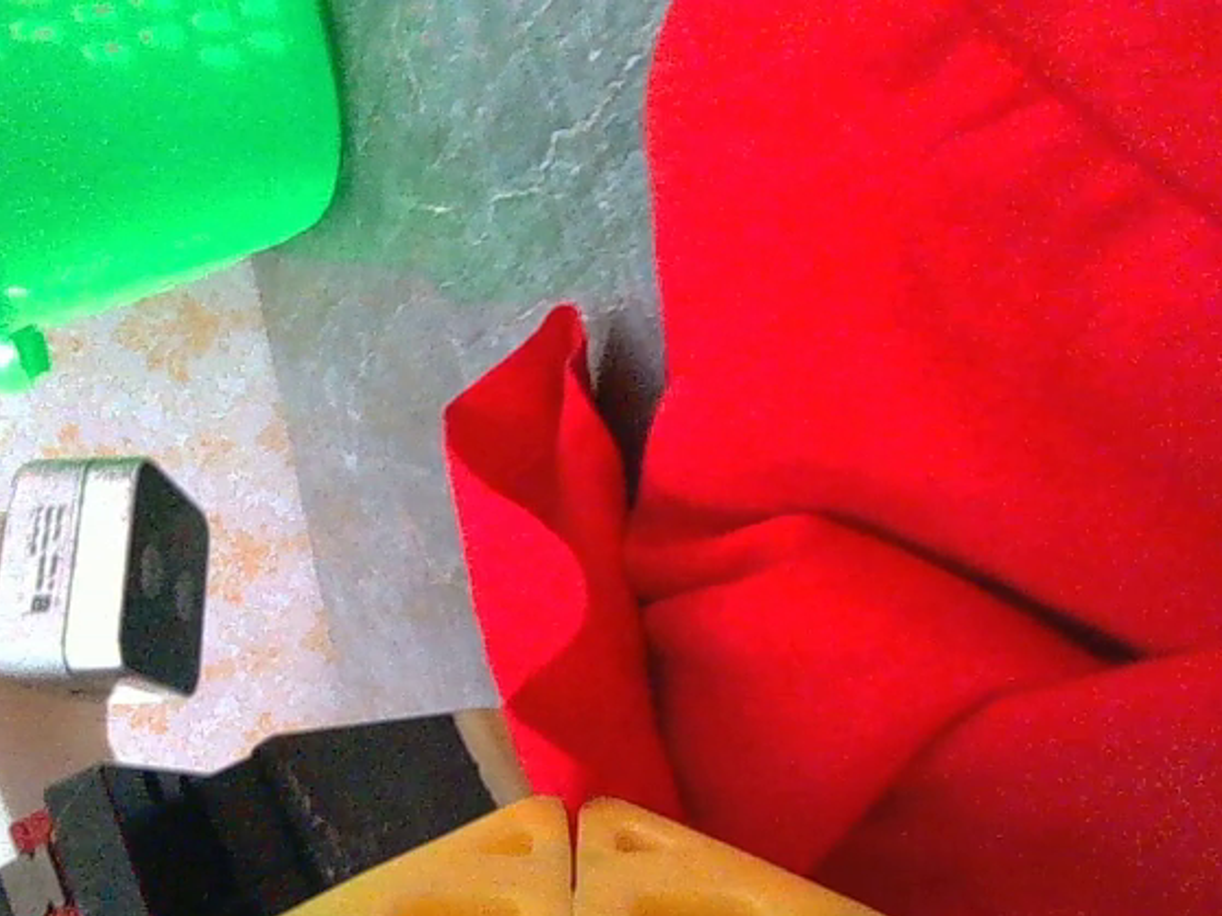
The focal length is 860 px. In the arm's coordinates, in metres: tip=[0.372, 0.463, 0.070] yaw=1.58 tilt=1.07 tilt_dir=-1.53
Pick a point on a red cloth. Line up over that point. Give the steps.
Red cloth: pixel (921, 621)
Going straight down, the gripper lands at: (757, 761)
Error right in the image: about 0.011 m
Error up in the image: about 0.025 m
Image right, in the arm's axes = (cos(yaw), sin(yaw)) = (cos(1.58), sin(1.58)) = (-0.009, 1.000)
Image up, in the arm's axes = (-sin(yaw), cos(yaw)) = (-1.000, -0.009)
Move = error right * image right + error up * image up = 0.011 * (-0.009, 1.000) + 0.025 * (-1.000, -0.009) = (-0.025, 0.011) m
Target = tip + move = (0.372, 0.463) + (-0.025, 0.011) = (0.347, 0.474) m
Length of the move = sqrt((-0.025)^2 + 0.011^2) = 0.027 m
Lined up already (within 0.02 m)? 0.027 >= 0.02, so no
